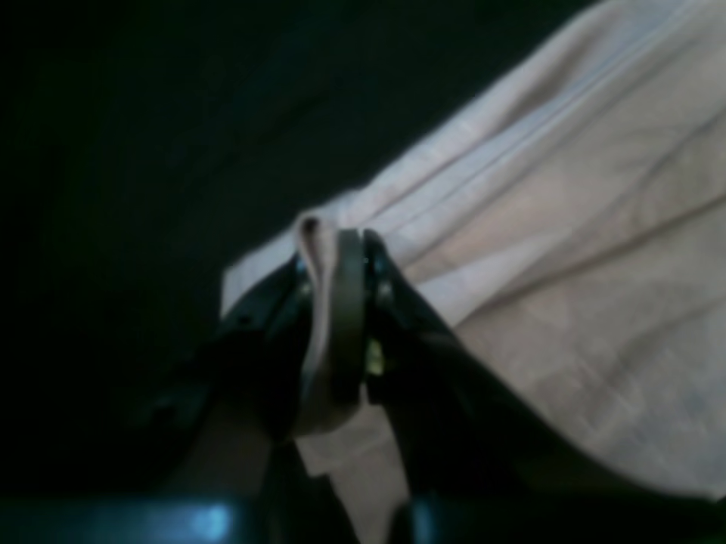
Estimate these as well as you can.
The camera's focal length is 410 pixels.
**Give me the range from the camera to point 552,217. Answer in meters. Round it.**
0.17 m

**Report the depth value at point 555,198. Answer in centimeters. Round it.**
17 cm

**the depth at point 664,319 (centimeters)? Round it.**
17 cm

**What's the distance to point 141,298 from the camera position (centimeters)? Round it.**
19 cm

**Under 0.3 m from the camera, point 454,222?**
yes

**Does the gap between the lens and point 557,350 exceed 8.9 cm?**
yes

